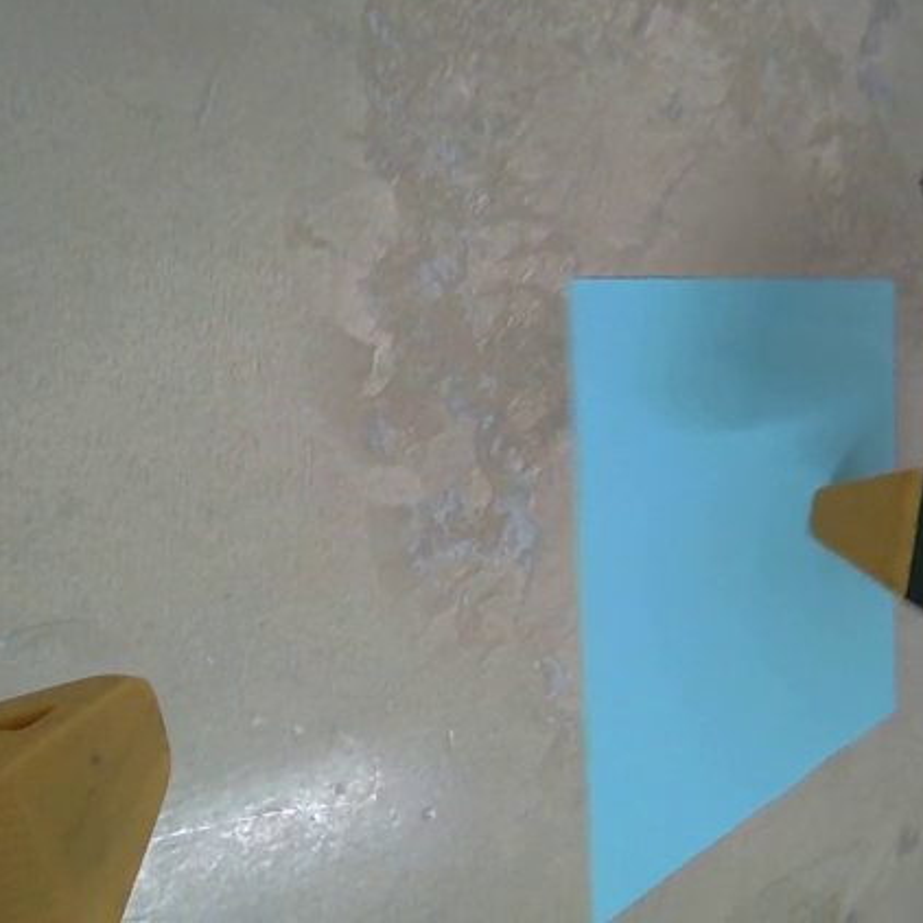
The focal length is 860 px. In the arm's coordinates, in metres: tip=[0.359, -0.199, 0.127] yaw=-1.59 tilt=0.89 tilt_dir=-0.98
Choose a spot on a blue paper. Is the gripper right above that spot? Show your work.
Blue paper: pixel (725, 396)
Spot straight below the gripper: (191, 562)
Error right in the image ≈ 0.178 m
Error up in the image ≈ 0.034 m
Image right, in the arm's axes = (cos(yaw), sin(yaw)) = (cos(-1.59), sin(-1.59)) = (-0.019, -1.000)
Image up, in the arm's axes = (-sin(yaw), cos(yaw)) = (1.000, -0.019)
Move = error right · image right + error up · image up = 0.178 · (-0.019, -1.000) + 0.034 · (1.000, -0.019) = (0.031, -0.179) m
New position = tip + move = (0.359, -0.199) + (0.031, -0.179) = (0.390, -0.378) m
Distance to move = √(0.031² + (-0.179)²) = 0.182 m
Lined up (within 0.02 m)? 0.182 ≥ 0.02, so no
